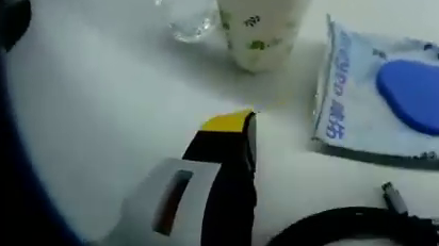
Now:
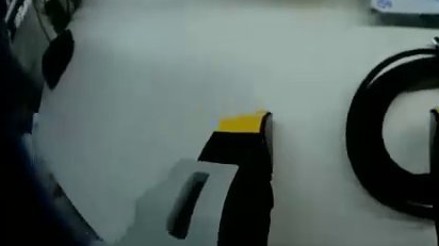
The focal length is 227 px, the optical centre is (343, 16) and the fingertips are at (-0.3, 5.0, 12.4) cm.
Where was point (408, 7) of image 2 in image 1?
[363, 141]
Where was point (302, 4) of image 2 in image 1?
[239, 98]
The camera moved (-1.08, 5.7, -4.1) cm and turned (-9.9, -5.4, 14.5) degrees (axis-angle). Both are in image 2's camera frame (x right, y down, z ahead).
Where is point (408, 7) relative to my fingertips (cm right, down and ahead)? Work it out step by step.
Match in image 1: (363, 141)
Lens distortion: too large to triangulate
Estimated depth ≈ 18.2 cm
Right of the camera ≈ 5.4 cm
Down from the camera ≈ -0.7 cm
Offset = (right, down, depth) - fingertips = (5.4, -0.7, 18.2) - (-0.3, 5.0, 12.4) = (5.7, -5.7, 5.8) cm
If I closed now, would that point be between the fingertips? no
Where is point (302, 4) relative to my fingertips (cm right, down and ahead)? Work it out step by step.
Match in image 1: (239, 98)
Lens distortion: too large to triangulate
Estimated depth ≈ 19.5 cm
Right of the camera = (x - centre x) * depth / focal length = (302 - 343) * 19.5 / 227 = -3.5 cm
Down from the camera = (y - centre y) * depth / focal length = (4 - 16) * 19.5 / 227 = -1.0 cm
Offset = (right, down, depth) - fingertips = (-3.5, -1.0, 19.5) - (-0.3, 5.0, 12.4) = (-3.2, -6.0, 7.1) cm
If I closed now, would that point be between the fingertips? no
